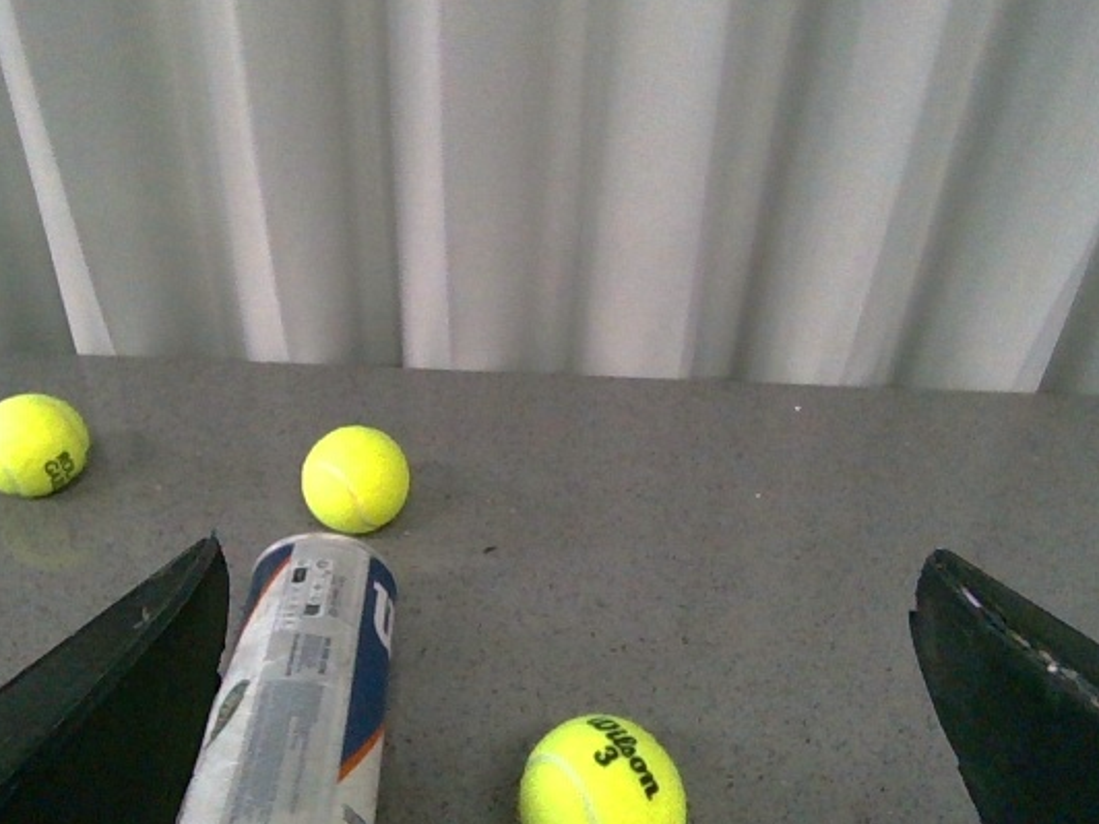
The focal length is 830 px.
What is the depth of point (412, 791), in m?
0.369
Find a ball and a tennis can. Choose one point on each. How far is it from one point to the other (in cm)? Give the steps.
Ball: pixel (604, 791), depth ≈ 30.9 cm
Tennis can: pixel (300, 721), depth ≈ 30.9 cm
Gap across the image ≈ 11.8 cm
Depth gap = 30.9 - 30.9 = 0.0 cm
Total distance = √(gap across the image² + depth gap²) = √(11.8² + 0.0²) = 11.8 cm
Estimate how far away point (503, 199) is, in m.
0.647
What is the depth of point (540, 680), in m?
0.426
